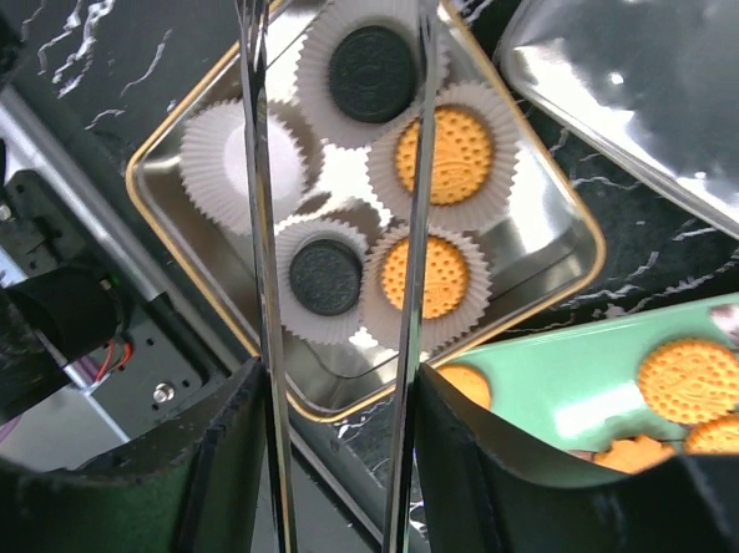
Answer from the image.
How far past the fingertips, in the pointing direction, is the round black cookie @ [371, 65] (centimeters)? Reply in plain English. For the fingertips to be even with the round black cookie @ [371, 65], the arm must advance 16.7 cm.
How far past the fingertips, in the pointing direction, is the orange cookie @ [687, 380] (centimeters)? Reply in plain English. For the fingertips to be even with the orange cookie @ [687, 380], the arm must advance 5.2 cm.
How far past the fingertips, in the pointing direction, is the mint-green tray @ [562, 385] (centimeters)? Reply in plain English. For the fingertips to be even with the mint-green tray @ [562, 385], the arm must advance 6.7 cm.
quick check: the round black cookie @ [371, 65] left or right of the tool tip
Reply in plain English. With the gripper as reference, the round black cookie @ [371, 65] sits to the right.
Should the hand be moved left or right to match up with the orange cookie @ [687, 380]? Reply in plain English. Aligning the TCP with the orange cookie @ [687, 380] requires a shift to the right.
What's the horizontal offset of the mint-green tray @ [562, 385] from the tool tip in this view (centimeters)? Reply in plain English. To line the gripper up with the mint-green tray @ [562, 385], it needs to move 13.1 cm to the right.
